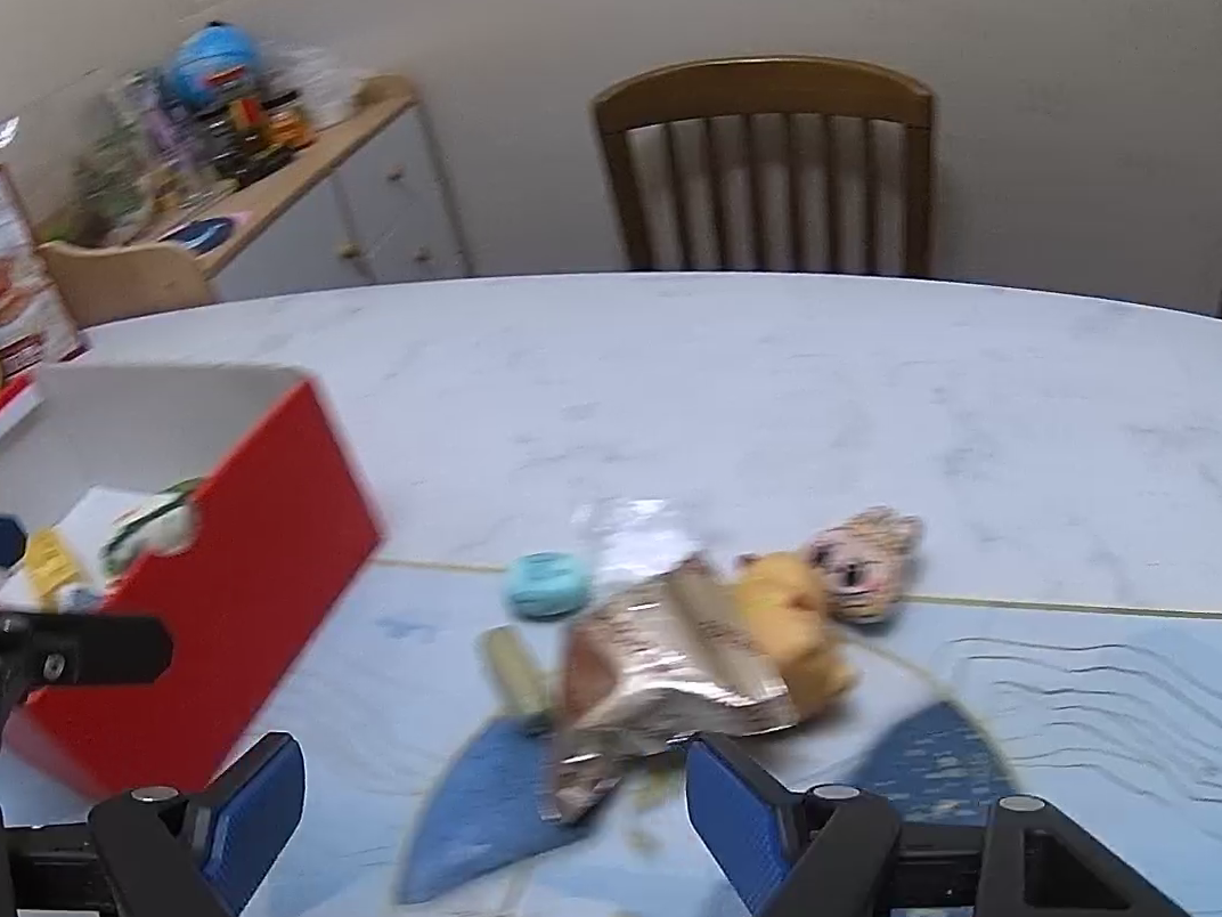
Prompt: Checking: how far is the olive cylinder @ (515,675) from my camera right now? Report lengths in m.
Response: 0.351

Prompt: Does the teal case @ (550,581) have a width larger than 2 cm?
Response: yes

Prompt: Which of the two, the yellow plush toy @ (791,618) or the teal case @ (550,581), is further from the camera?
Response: teal case

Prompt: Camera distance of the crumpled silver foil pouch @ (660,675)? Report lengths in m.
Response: 0.301

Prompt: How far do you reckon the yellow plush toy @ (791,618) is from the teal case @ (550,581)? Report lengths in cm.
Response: 11.9

